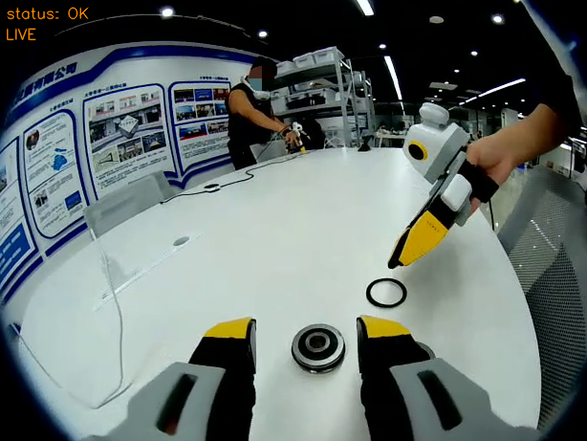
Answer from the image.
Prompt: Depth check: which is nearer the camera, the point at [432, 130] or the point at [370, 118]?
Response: The point at [432, 130]

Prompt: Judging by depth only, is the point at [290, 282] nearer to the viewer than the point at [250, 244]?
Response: Yep

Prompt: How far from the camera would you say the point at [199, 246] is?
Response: About 362 mm

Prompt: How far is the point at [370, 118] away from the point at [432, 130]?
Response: About 3600 mm

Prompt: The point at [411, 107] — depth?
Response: About 4655 mm

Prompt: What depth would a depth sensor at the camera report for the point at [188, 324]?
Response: About 187 mm

